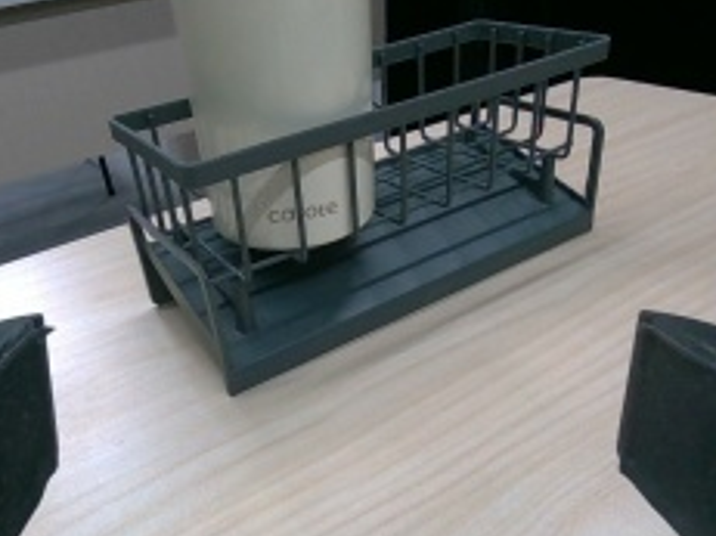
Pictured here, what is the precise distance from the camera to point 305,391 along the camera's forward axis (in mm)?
285

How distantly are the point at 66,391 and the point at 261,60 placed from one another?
0.557ft

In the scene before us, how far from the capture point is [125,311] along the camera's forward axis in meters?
0.353

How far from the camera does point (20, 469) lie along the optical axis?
81 millimetres

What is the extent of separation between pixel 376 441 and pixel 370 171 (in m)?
0.119

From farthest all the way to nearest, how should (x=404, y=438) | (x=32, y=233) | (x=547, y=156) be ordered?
(x=32, y=233) > (x=547, y=156) > (x=404, y=438)

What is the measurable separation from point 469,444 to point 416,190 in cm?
16.7

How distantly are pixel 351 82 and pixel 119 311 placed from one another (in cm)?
17.7

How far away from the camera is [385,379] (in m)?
0.291

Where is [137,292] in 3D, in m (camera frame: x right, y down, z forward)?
(-0.124, 0.014, 0.368)

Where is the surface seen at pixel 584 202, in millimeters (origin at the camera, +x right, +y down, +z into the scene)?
(124, -36, 389)

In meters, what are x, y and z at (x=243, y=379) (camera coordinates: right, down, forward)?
(-0.050, 0.048, 0.285)

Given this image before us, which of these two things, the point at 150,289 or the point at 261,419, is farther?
the point at 150,289

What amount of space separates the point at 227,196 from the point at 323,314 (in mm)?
70

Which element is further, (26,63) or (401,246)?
(26,63)

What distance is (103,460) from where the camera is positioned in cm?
25.4

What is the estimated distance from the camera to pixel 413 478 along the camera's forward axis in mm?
242

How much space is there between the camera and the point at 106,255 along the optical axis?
412mm

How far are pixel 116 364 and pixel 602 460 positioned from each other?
0.698 ft

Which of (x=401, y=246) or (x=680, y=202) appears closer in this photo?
(x=401, y=246)

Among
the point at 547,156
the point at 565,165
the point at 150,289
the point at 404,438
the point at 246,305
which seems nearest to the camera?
the point at 404,438

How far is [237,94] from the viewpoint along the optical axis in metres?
0.263

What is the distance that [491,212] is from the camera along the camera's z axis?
0.379 meters
